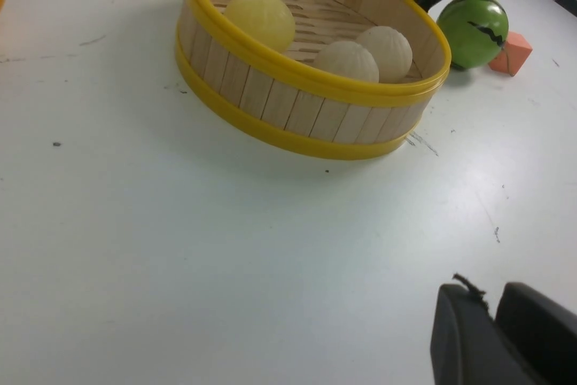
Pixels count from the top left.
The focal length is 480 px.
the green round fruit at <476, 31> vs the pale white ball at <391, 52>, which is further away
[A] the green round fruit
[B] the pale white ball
[A]

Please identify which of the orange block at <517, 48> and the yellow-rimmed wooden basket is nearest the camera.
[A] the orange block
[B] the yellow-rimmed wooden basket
[B]

